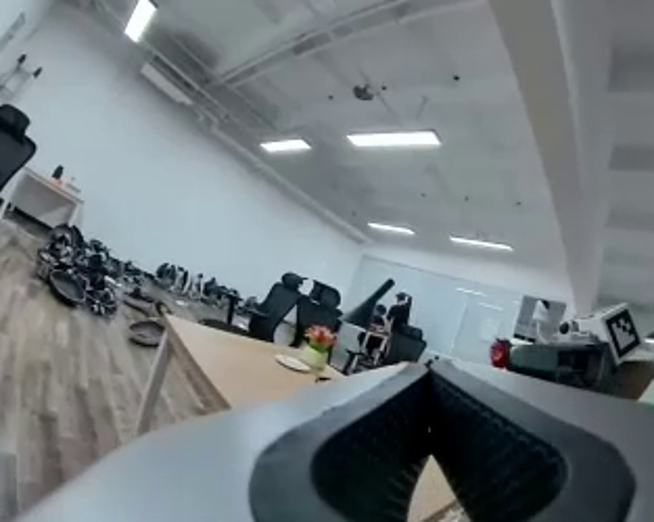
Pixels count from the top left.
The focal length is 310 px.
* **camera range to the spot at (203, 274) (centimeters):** 614.4
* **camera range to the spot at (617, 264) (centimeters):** 432.3
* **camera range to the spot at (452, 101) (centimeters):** 318.9
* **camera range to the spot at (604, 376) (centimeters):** 27.1
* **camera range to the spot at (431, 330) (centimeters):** 588.3
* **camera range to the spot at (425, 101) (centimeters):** 340.4
